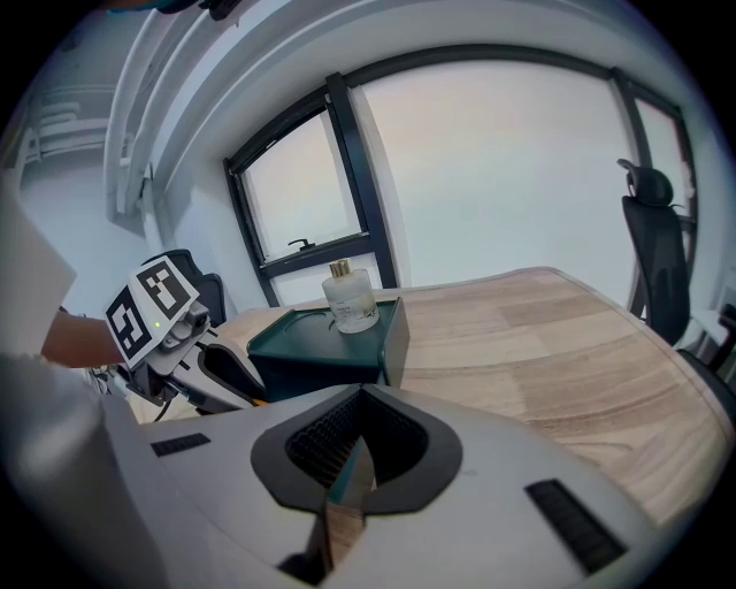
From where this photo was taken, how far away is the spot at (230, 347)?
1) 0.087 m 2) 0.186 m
2)
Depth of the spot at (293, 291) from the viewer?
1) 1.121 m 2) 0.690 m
1)
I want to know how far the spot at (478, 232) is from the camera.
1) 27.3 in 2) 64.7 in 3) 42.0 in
1)
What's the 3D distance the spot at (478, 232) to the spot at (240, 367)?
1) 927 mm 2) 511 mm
1)
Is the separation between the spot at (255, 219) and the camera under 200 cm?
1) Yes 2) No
1)
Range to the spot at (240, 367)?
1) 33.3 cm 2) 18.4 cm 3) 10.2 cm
2)
